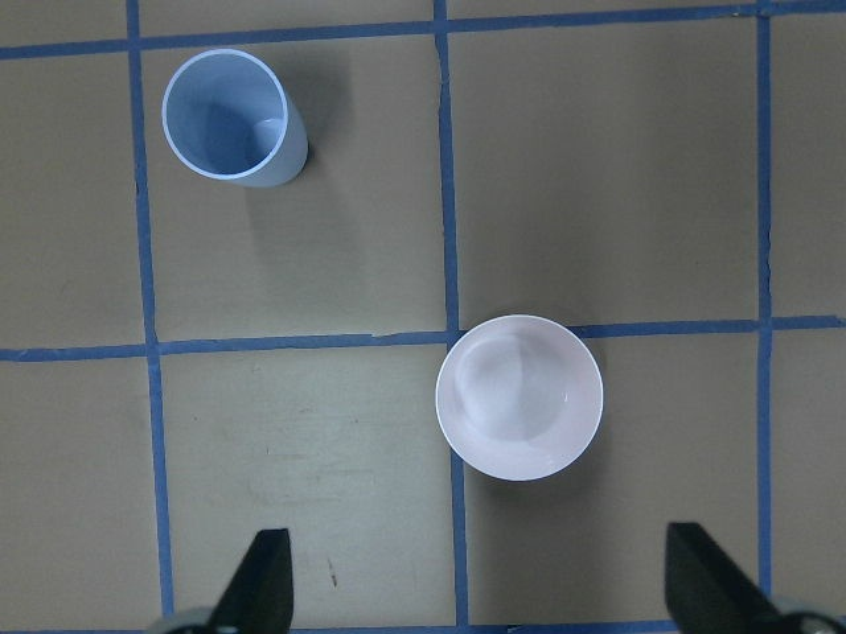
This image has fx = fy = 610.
Q: Quick check: fingertips to the cup at column 230, row 119, along the approach axis, how far? Round it.
A: The gripper's remaining advance to be level with the cup at column 230, row 119 is 32 cm.
Q: How far to the side of the end effector does the cup at column 230, row 119 lie? Round it.
A: Centering the tool tip on the cup at column 230, row 119 calls for a sideways translation of 16 cm to the left.
